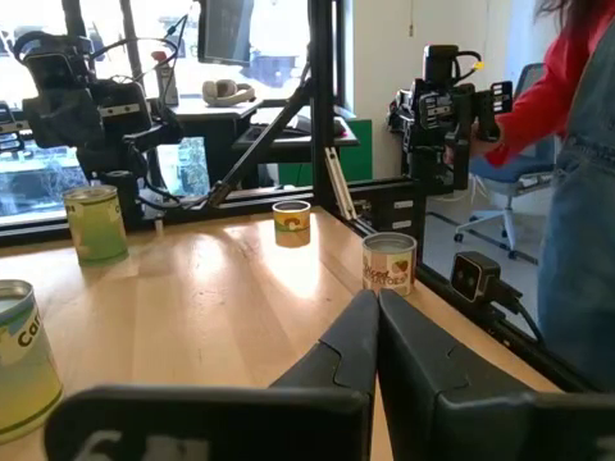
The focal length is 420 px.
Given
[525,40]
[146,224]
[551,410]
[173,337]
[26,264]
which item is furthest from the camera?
[525,40]

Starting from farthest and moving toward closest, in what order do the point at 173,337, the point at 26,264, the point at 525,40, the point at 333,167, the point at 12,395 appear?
the point at 525,40 → the point at 333,167 → the point at 26,264 → the point at 173,337 → the point at 12,395

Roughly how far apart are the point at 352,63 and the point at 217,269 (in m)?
3.068

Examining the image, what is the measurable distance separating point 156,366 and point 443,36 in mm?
3715

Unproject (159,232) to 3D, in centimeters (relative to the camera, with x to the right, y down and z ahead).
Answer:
(-25.1, 0.3, 72.4)

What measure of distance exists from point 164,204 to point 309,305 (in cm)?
40.8

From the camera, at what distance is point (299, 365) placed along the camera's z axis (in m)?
0.065

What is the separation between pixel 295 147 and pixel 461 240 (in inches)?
94.05

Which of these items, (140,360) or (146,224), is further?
(146,224)

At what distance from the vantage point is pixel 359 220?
72.6cm

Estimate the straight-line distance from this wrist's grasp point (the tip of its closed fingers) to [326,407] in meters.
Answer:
0.076

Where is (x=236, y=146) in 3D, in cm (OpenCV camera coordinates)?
(-19.6, -23.3, 116.9)

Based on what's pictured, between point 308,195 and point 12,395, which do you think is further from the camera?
point 308,195

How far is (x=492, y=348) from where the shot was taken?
15.00 inches

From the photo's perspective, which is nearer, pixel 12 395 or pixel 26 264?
pixel 12 395

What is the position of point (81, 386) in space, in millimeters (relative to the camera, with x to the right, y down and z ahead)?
(-193, 133, 364)

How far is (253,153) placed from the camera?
764 mm

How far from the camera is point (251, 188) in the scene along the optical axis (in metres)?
0.982

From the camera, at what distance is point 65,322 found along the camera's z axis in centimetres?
46.4

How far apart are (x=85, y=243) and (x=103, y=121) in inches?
6.66

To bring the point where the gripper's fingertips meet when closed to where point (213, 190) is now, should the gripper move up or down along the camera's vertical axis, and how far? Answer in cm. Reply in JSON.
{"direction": "up", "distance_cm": 9.3}

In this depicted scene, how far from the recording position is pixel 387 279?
1.561 feet

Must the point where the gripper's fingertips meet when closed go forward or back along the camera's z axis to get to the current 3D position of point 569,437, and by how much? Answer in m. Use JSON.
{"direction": "back", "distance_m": 0.075}

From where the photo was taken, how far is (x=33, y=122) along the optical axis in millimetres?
501

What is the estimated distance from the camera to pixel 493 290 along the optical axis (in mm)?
417

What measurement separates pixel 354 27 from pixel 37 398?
11.063 ft

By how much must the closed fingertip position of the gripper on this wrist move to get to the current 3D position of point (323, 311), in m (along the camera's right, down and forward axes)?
(0.001, 0.069, 0.346)
